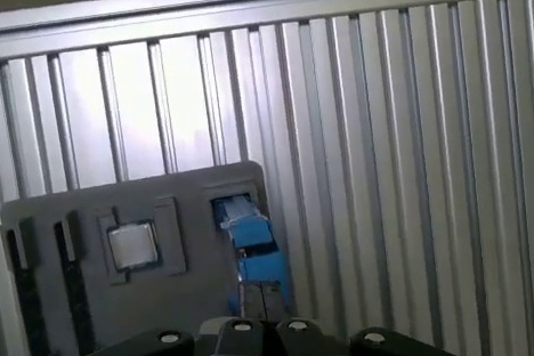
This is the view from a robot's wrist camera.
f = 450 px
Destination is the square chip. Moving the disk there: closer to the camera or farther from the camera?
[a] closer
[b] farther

[b] farther

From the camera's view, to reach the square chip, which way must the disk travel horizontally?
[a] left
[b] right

[a] left

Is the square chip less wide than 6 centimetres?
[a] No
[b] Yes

[b] Yes

